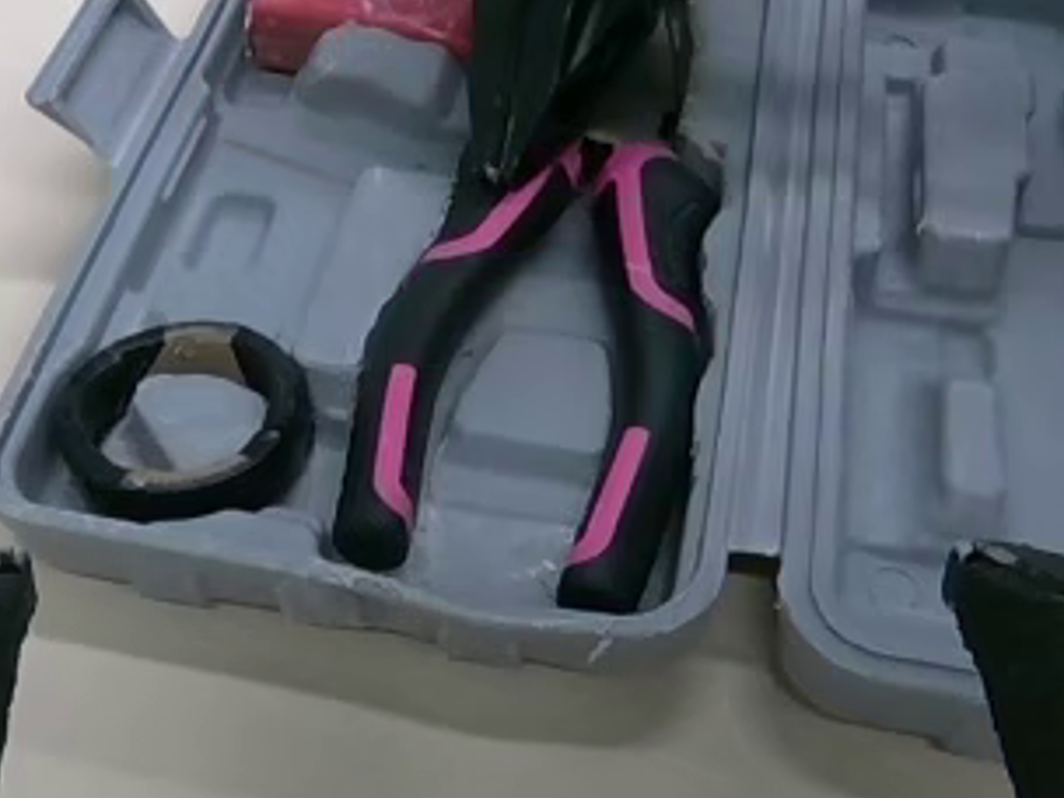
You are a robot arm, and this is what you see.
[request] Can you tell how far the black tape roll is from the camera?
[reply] Approximately 0.241 metres.
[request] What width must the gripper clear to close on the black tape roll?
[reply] I'd put it at 0.044 metres.
